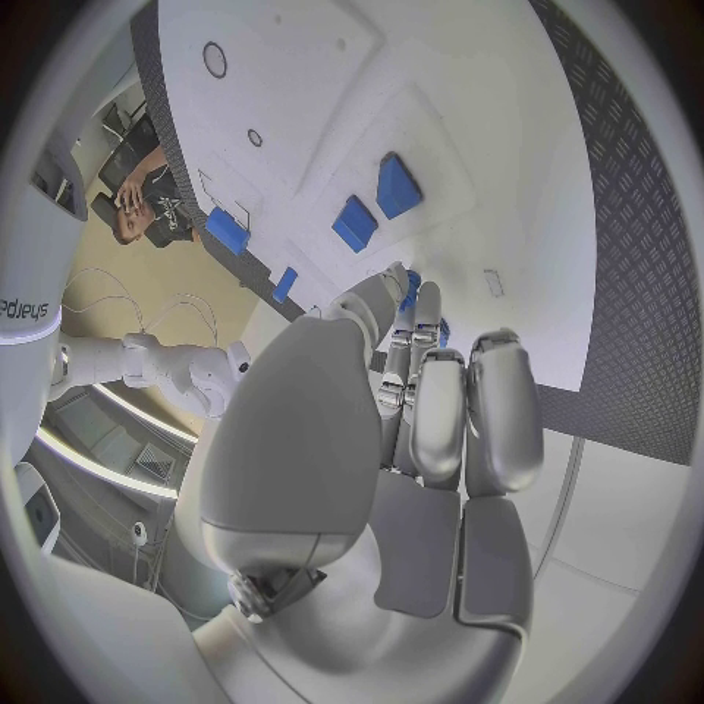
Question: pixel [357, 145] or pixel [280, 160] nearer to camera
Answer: pixel [357, 145]

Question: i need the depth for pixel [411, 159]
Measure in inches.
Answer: 2.8

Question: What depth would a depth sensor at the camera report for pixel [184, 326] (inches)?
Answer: 63.9

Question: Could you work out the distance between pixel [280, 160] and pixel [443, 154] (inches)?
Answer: 4.1

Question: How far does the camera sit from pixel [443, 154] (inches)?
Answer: 2.5

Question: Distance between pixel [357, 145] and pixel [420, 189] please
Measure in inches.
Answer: 1.4

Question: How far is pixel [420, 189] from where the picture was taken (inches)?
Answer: 3.2

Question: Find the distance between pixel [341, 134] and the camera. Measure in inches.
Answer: 3.0

